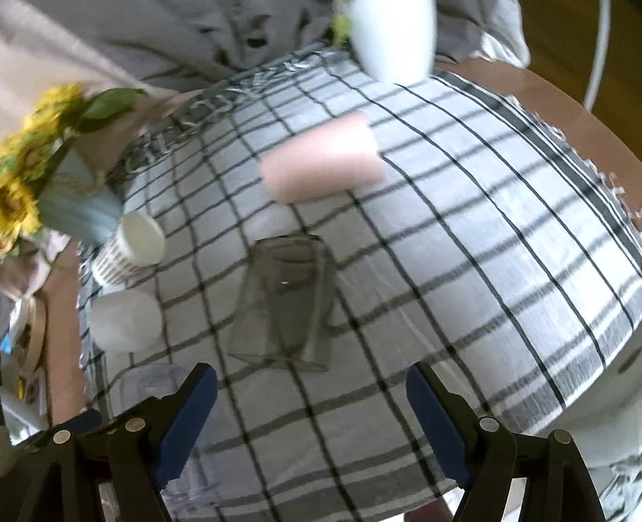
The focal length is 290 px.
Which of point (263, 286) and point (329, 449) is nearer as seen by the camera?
point (329, 449)

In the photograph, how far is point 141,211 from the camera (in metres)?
0.380

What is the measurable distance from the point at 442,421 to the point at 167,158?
530mm

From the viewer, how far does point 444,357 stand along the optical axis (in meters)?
0.187

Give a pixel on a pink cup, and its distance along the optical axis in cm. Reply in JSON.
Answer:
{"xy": [321, 160], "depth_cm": 23.8}

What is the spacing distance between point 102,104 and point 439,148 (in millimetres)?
470

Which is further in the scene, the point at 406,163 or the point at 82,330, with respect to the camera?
the point at 82,330

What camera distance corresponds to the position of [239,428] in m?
0.199

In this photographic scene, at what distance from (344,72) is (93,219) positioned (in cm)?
47.6

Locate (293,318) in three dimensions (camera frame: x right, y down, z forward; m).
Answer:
(-0.023, 0.047, 0.232)

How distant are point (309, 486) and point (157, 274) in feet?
0.919

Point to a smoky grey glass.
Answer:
(283, 300)

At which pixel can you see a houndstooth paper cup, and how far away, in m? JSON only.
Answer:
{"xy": [131, 249], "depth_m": 0.265}

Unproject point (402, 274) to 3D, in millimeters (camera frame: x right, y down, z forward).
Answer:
(66, 11, 226)

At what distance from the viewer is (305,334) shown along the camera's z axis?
22.3 centimetres

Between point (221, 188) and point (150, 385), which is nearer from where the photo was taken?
point (150, 385)

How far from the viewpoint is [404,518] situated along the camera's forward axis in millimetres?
136

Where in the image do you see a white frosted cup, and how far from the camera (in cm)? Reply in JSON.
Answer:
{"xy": [126, 319], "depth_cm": 21.8}

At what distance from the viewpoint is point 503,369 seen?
169mm

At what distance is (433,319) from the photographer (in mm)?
202

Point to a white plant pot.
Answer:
[393, 27]

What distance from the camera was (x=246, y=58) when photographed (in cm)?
40.6
